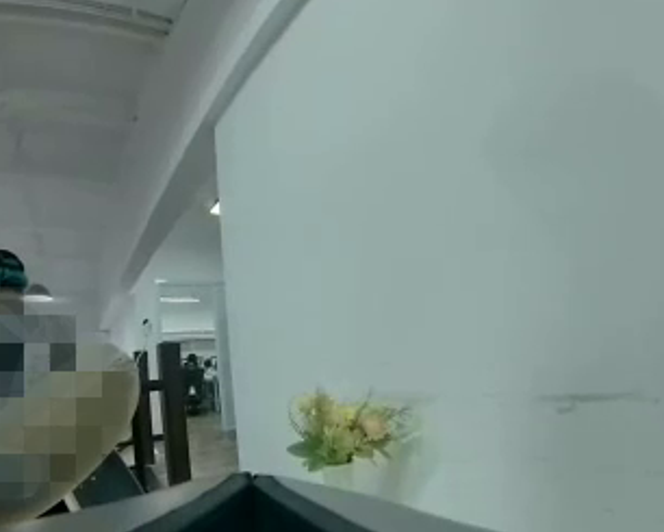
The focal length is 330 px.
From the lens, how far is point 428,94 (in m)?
0.566

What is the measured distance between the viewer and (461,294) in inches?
19.66

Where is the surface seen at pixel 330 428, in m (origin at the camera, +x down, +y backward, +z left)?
(0.241, -0.456, -0.006)

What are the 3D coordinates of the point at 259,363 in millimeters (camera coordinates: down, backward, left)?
(282, -905, 206)

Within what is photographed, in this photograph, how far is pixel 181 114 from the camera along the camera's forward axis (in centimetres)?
150.7

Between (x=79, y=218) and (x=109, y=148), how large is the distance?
1.599m

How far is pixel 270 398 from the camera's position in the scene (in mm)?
848

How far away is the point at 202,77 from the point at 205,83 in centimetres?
6.2

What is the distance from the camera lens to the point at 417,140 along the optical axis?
22.80 inches

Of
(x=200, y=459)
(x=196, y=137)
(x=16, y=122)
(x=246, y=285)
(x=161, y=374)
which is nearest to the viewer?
(x=246, y=285)

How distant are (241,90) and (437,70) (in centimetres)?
81.3

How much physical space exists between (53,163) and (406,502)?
14.220ft

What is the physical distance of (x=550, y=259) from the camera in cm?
41.2

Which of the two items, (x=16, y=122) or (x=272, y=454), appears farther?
(x=16, y=122)

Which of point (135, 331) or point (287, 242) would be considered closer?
point (287, 242)

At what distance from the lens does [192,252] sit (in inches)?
163.57

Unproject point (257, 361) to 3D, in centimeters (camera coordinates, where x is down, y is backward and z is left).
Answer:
(27.8, -91.2, 21.4)

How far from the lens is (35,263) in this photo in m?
4.066

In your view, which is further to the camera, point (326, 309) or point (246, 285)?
point (246, 285)

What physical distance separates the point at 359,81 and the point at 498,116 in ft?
1.090

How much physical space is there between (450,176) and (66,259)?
5.870 meters

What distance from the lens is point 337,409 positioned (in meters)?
0.465

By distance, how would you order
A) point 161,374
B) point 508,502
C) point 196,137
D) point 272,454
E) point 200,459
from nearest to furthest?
1. point 508,502
2. point 272,454
3. point 196,137
4. point 161,374
5. point 200,459
